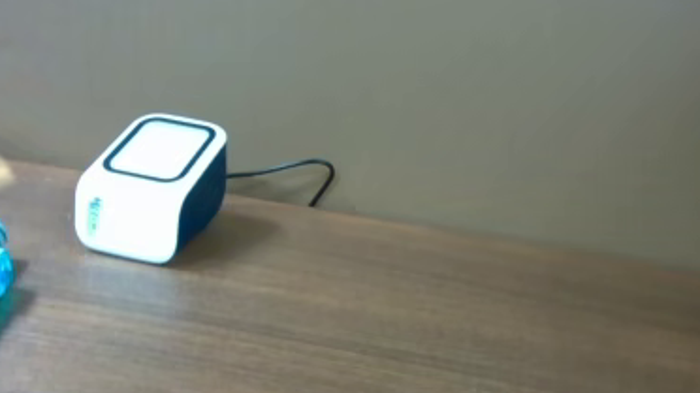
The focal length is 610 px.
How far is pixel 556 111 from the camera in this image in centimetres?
57.0

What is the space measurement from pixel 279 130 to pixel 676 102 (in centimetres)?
38.1

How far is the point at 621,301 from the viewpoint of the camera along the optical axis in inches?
20.36

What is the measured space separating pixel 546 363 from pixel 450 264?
150 millimetres

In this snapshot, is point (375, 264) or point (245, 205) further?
point (245, 205)

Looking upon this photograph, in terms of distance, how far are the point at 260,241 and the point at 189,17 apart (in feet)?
0.73

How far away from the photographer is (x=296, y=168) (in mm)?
638

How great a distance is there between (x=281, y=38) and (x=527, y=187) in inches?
10.94

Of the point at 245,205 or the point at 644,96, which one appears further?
the point at 245,205

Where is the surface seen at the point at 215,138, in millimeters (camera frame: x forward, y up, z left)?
(550, 49, 115)

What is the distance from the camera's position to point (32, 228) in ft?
1.79

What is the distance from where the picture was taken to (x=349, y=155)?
0.62 metres

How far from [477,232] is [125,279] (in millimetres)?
338

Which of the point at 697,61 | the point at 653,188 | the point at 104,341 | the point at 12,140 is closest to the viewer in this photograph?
the point at 104,341

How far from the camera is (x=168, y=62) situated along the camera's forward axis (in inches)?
24.56

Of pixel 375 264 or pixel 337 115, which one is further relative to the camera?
pixel 337 115

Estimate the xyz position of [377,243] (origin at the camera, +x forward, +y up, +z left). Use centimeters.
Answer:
(58.0, -4.5, -2.8)

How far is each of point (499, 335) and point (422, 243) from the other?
156 mm

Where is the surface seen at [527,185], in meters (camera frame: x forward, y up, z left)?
(0.600, 0.011, -0.179)

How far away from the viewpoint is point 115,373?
14.86 inches

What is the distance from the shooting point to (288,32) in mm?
592

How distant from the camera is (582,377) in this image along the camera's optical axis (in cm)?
41.0

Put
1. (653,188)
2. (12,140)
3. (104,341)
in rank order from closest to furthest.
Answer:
(104,341), (653,188), (12,140)
